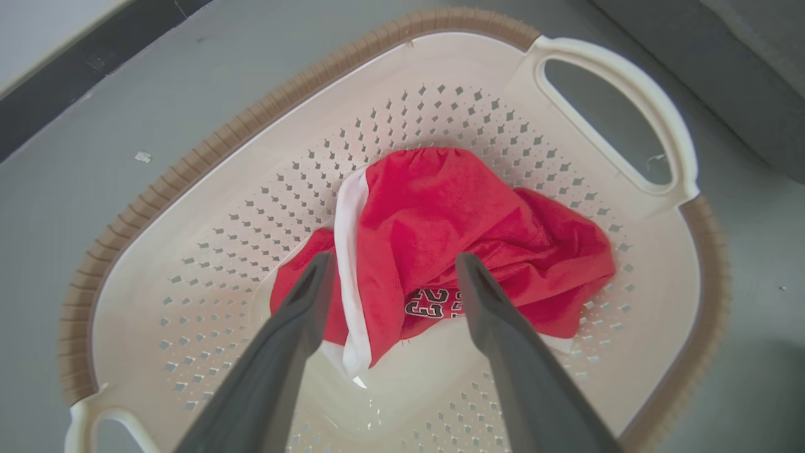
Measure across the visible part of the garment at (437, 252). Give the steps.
Actual size ~ 25.4 cm
Endpoints: (276, 281), (595, 225)
Apparent size = sqrt((595 - 276)**2 + (281 - 225)**2) = 324 px
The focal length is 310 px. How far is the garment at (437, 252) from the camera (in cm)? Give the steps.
Depth = focal length * actual size / apparent size = 310 * 25.4 / 324 = 24.3 cm
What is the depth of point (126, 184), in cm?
30.0
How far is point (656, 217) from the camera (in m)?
0.168
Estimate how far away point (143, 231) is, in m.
0.143
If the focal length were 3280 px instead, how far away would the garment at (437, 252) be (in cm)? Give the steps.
Depth = focal length * actual size / apparent size = 3280 * 25.4 / 324 = 257.1 cm
